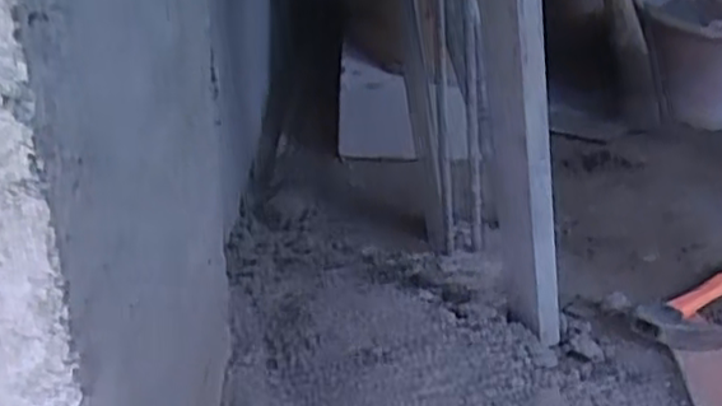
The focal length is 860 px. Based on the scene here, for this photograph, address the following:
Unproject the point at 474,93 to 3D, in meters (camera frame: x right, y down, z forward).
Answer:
(0.109, -0.104, 0.810)

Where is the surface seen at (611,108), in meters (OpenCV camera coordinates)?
(0.358, -0.135, 1.193)

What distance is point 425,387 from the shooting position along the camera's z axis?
0.680 m

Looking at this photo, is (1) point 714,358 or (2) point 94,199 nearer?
(2) point 94,199

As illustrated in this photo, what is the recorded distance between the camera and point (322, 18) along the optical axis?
111.4cm

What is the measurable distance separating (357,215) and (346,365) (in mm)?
307

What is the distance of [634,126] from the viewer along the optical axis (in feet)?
3.911

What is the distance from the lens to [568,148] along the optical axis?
1.135 m

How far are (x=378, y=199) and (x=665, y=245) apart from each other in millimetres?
337

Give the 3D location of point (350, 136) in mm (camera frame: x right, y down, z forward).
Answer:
(-11, -85, 1118)

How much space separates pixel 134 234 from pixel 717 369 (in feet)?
1.916

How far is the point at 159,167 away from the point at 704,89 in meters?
1.002

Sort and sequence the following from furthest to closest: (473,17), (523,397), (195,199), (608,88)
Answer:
(608,88), (473,17), (523,397), (195,199)

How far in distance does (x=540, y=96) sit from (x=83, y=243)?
41.2cm

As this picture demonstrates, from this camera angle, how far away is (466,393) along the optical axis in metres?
0.680

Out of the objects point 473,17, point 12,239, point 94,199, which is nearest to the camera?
point 12,239

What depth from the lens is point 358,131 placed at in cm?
111.1

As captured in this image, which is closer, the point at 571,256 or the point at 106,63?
the point at 106,63

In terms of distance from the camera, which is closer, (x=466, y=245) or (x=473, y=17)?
(x=473, y=17)

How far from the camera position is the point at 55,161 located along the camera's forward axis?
291 millimetres

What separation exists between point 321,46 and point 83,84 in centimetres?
89.0

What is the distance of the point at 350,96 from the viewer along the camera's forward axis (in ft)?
3.480

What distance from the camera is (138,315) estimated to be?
0.394 metres
